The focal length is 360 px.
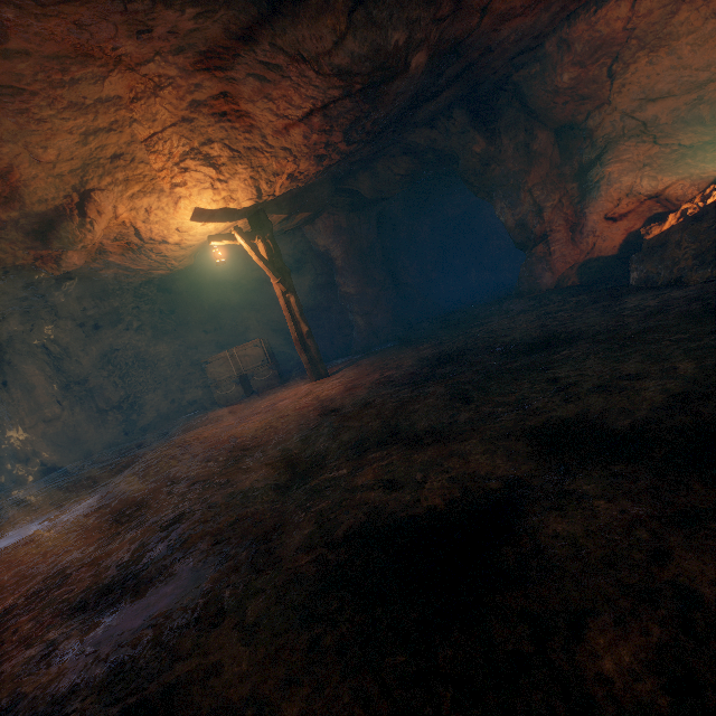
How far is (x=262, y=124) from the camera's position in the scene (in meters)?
6.51

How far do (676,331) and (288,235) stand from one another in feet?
40.3

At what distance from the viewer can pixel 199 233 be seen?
8.99 meters

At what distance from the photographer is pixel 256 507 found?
309 cm

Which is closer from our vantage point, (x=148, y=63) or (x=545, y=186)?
(x=148, y=63)

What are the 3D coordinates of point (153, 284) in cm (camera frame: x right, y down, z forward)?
(-774, -278, 1357)

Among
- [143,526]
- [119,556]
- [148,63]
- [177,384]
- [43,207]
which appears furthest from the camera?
[177,384]

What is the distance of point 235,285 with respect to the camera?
15.1 metres

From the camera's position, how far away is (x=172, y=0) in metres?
3.89

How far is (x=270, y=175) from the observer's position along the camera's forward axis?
25.6ft

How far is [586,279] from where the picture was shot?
8.63 metres

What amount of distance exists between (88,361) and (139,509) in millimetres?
11641

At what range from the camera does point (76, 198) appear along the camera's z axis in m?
6.52

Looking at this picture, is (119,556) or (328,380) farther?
(328,380)

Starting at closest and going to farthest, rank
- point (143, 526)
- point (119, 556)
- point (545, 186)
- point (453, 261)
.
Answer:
point (119, 556)
point (143, 526)
point (545, 186)
point (453, 261)

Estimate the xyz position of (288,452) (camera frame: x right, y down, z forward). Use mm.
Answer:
(-847, 1145, 4336)

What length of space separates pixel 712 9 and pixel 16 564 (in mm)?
13382

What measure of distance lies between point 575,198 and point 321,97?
22.9 feet

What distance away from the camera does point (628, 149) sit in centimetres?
804

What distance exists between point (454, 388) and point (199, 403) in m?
12.0

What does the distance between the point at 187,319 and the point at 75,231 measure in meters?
8.28

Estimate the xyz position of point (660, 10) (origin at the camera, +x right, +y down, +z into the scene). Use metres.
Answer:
(5.46, -6.27, 6.46)

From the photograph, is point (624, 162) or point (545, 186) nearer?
point (624, 162)
